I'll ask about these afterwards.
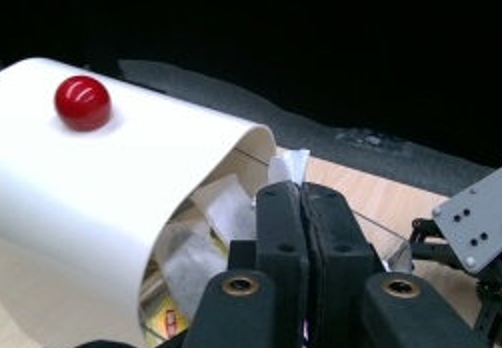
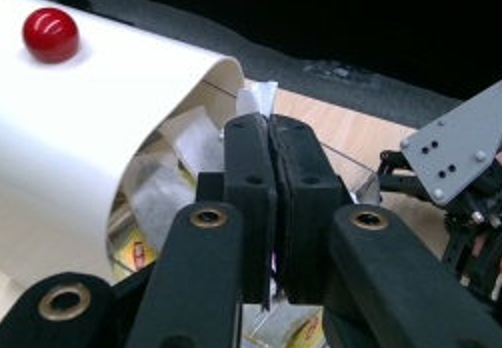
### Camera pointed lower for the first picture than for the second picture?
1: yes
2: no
2

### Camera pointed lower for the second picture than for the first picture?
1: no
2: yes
2

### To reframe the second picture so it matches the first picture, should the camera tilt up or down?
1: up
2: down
1

